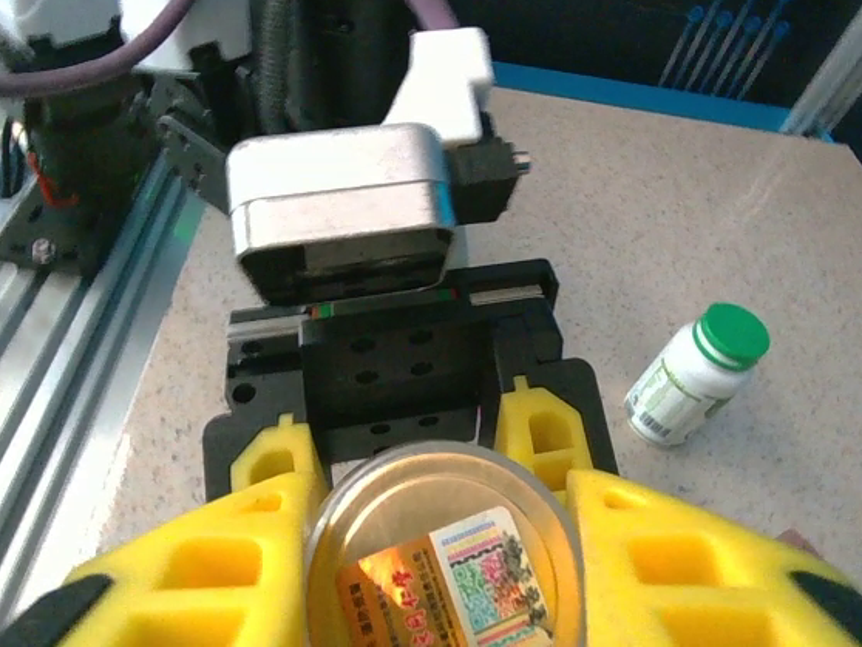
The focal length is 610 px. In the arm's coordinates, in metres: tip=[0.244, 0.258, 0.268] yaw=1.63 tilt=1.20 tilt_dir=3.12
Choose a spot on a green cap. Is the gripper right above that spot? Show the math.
Green cap: pixel (736, 334)
Going straight down, the gripper lands at: (446, 507)
Gap right in the picture ≈ 0.201 m
Gap up in the picture ≈ 0.170 m
Picture right, in the arm's axes = (cos(yaw), sin(yaw)) = (cos(1.63), sin(1.63)) = (-0.059, 0.998)
Picture up, in the arm's axes = (-sin(yaw), cos(yaw)) = (-0.998, -0.059)
Move = gap right × picture right + gap up × picture up = 0.201 × (-0.059, 0.998) + 0.170 × (-0.998, -0.059) = (-0.182, 0.191) m
Target = tip + move = (0.244, 0.258) + (-0.182, 0.191) = (0.062, 0.449) m
Distance to move = √((-0.182)² + 0.191²) = 0.264 m
Lined up (within 0.02 m)? 0.264 ≥ 0.02, so no
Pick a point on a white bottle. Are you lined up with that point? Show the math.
White bottle: pixel (708, 360)
Going straight down, the gripper lands at: (446, 507)
Gap right in the picture ≈ 0.189 m
Gap up in the picture ≈ 0.161 m
Picture right, in the arm's axes = (cos(yaw), sin(yaw)) = (cos(1.63), sin(1.63)) = (-0.059, 0.998)
Picture up, in the arm's axes = (-sin(yaw), cos(yaw)) = (-0.998, -0.059)
Move = gap right × picture right + gap up × picture up = 0.189 × (-0.059, 0.998) + 0.161 × (-0.998, -0.059) = (-0.172, 0.179) m
Target = tip + move = (0.244, 0.258) + (-0.172, 0.179) = (0.072, 0.437) m
Distance to move = √((-0.172)² + 0.179²) = 0.248 m
Lined up (within 0.02 m)? 0.248 ≥ 0.02, so no
